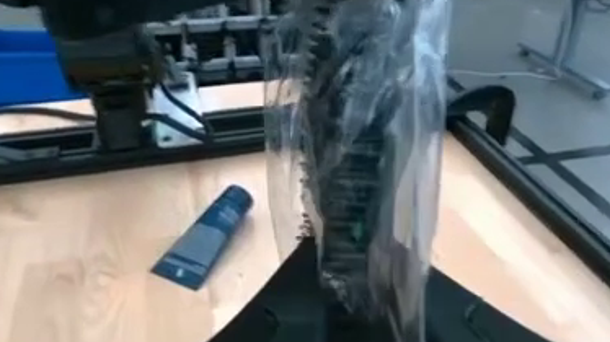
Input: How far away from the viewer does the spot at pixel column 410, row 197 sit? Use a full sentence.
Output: The z-distance from the camera to the spot at pixel column 410, row 197 is 8.1 cm.
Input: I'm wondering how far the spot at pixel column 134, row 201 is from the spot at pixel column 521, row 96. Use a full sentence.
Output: In the real scene, the spot at pixel column 521, row 96 and the spot at pixel column 134, row 201 are separated by 254.7 cm, point to point.
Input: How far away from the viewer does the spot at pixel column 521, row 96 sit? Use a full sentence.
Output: The estimated depth of the spot at pixel column 521, row 96 from the camera is 267.5 cm.
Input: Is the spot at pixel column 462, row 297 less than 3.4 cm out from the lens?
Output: no
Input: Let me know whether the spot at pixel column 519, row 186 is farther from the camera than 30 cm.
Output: yes
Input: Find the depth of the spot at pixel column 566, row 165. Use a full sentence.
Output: In camera coordinates, the spot at pixel column 566, row 165 has a depth of 215.2 cm.
